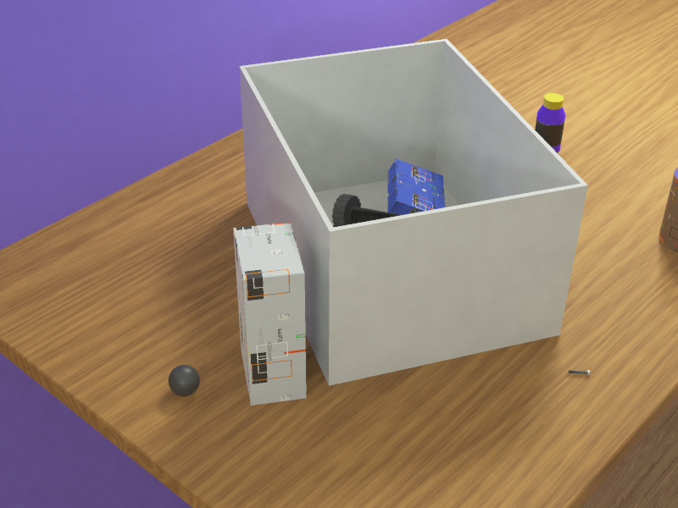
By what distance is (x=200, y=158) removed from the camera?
1.564 meters

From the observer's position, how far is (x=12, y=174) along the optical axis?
1.331 m

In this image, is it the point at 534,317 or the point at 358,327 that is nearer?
the point at 358,327

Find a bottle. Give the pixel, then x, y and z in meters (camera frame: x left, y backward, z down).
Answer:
(551,120), at (-0.329, -1.547, -0.207)

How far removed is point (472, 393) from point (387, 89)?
1.591ft

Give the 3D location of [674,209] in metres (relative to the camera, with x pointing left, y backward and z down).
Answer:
(-0.453, -1.350, -0.060)

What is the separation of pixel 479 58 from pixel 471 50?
0.124 ft

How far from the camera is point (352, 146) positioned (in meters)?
1.459

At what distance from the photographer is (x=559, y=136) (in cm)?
157.0

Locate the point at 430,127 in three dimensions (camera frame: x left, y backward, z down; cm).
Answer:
(-13.7, -148.2, -18.8)

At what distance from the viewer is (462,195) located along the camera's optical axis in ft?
4.731

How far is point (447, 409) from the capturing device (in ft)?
3.713

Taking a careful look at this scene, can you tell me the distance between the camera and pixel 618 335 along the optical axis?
123.6 centimetres

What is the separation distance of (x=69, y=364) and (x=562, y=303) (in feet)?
1.950

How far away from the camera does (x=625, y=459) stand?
2121 millimetres

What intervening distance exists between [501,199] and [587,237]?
36.9cm

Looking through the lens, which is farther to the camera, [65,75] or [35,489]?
[35,489]

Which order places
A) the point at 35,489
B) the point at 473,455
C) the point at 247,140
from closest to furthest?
the point at 473,455
the point at 247,140
the point at 35,489

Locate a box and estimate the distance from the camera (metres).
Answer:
(271, 311), 1.057 metres
